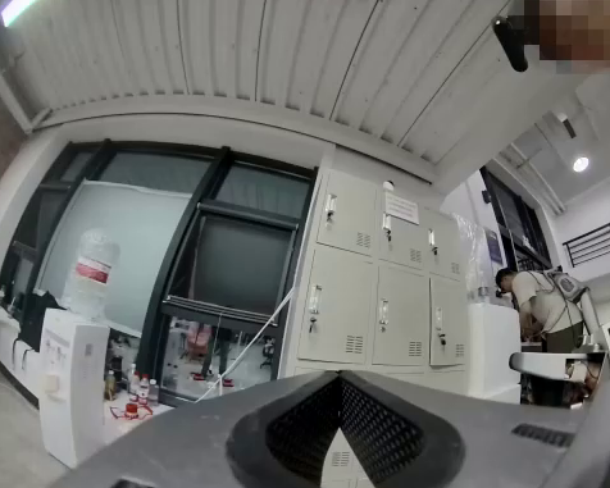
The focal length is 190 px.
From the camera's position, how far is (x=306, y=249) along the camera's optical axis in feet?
2.618

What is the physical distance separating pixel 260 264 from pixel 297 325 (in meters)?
0.999

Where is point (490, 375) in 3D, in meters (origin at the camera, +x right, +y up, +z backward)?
(0.952, -0.674, -0.585)

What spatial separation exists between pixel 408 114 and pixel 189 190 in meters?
2.171

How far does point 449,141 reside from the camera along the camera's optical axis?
1.553 m

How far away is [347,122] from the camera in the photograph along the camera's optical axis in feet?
5.822

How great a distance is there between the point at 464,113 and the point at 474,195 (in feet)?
4.383

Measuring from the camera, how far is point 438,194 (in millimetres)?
1871

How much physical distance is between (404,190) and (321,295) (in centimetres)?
158.2

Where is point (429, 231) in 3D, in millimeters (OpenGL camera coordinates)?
(699, 90, -961)

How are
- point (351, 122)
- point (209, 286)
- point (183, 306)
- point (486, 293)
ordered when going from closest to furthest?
point (486, 293) → point (183, 306) → point (209, 286) → point (351, 122)

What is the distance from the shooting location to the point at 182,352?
4.344 feet

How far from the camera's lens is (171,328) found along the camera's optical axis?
1.359 m

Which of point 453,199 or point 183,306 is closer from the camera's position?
point 183,306

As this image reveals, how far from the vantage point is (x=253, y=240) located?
1.666 meters

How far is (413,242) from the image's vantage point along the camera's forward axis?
902mm

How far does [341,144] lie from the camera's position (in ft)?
5.903

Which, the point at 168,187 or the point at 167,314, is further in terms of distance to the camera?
the point at 168,187

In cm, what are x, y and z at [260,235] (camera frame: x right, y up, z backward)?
(-38.1, 8.0, -169.2)

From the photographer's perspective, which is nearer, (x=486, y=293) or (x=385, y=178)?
(x=486, y=293)

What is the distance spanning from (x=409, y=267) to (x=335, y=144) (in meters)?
1.472

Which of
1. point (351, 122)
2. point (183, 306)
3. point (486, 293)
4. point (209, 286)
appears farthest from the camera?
point (351, 122)

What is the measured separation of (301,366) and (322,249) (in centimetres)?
46.5
